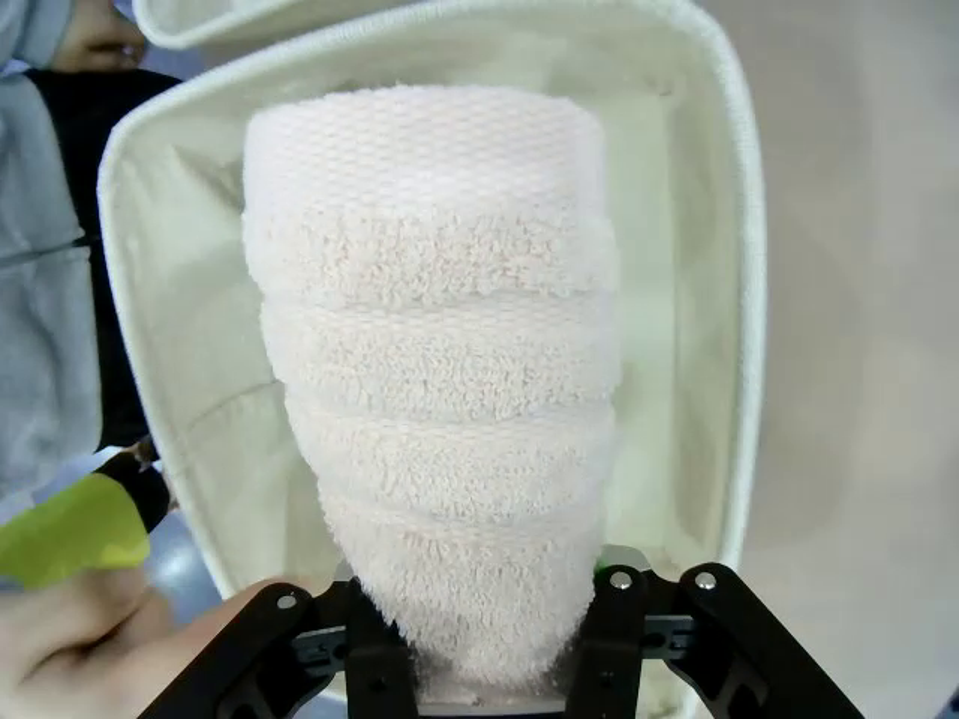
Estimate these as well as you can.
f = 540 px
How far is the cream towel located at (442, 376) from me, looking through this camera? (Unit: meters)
0.081 m
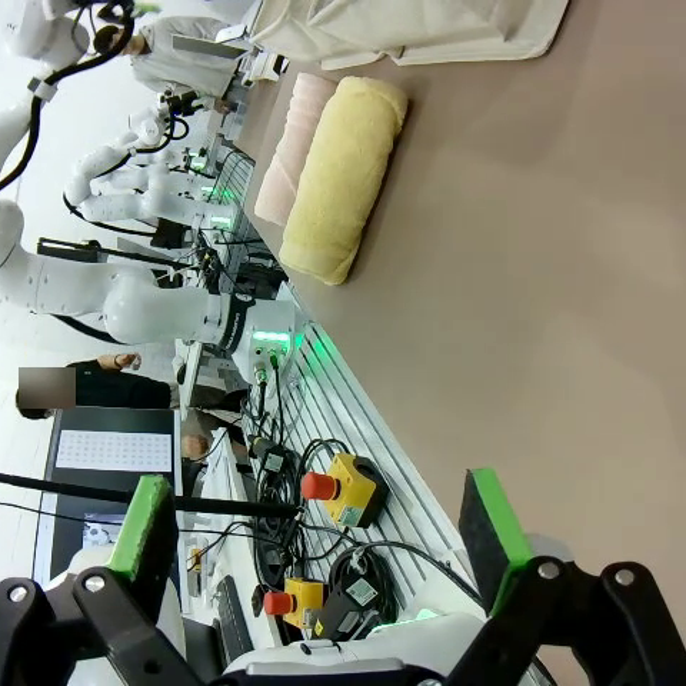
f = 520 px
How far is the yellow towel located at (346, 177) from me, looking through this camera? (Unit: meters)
0.488 m
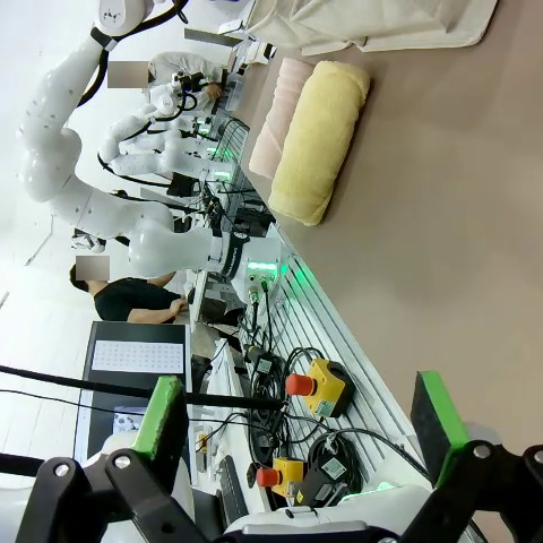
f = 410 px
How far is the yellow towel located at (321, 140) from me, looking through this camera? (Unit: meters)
0.488 m
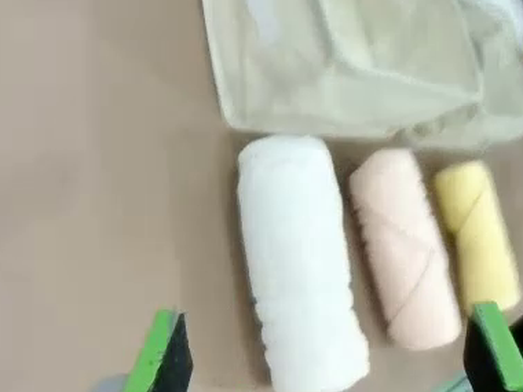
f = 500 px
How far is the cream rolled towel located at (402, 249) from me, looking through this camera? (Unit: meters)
0.500 m
